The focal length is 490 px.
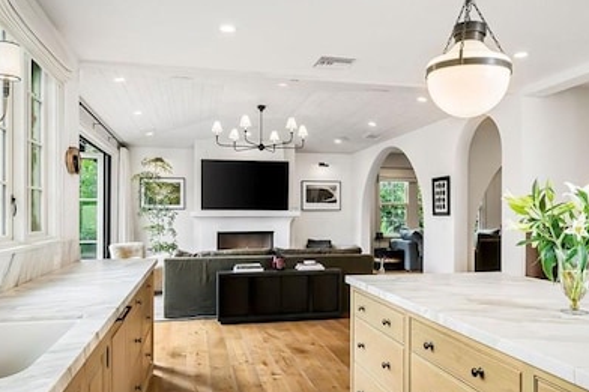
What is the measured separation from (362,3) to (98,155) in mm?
6371

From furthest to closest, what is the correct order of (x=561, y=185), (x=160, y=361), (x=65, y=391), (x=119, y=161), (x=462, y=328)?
1. (x=119, y=161)
2. (x=561, y=185)
3. (x=160, y=361)
4. (x=462, y=328)
5. (x=65, y=391)

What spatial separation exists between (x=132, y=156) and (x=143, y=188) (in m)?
0.70

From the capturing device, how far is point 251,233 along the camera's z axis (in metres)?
9.60

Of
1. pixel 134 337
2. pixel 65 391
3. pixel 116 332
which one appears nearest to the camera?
pixel 65 391

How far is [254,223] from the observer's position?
9.56 metres

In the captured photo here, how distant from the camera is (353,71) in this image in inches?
184

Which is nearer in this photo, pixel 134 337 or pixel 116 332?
pixel 116 332

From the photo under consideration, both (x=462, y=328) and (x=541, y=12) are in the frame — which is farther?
(x=541, y=12)

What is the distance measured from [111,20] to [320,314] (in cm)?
383

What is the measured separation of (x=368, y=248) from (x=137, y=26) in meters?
7.52

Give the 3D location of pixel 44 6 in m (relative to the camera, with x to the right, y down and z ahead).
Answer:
(-1.58, -1.20, 3.15)

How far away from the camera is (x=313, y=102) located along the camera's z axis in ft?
21.4

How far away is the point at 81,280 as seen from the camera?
109 inches

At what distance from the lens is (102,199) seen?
8387mm

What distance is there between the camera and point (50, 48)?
3.36 meters

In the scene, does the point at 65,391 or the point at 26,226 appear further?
the point at 26,226

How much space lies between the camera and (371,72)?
4.70m

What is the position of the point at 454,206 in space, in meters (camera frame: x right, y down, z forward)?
(2.24, 0.15, 6.71)

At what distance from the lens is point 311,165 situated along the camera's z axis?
1072 cm

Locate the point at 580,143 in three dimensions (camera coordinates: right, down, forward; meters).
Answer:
(3.26, -0.60, 5.46)

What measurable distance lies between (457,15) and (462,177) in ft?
12.4

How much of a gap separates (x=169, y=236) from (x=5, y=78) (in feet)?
24.6
